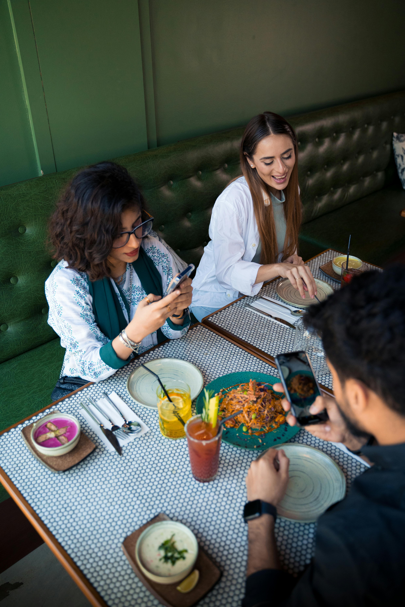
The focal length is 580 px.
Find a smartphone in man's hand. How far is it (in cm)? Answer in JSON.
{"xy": [300, 386], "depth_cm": 137.0}
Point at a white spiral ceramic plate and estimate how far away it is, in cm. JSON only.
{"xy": [310, 484], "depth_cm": 129.4}
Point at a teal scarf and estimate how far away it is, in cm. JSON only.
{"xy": [114, 309], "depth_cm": 181.3}
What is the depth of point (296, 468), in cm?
132.6
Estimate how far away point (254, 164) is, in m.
2.191
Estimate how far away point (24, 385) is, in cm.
203.1
